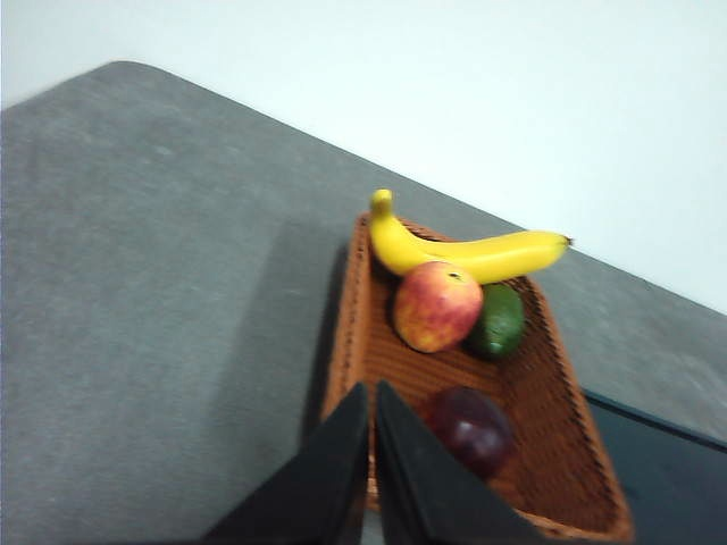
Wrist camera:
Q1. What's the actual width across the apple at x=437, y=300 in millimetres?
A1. 66 millimeters.

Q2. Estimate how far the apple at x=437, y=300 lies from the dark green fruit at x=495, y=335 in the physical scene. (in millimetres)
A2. 70 millimeters.

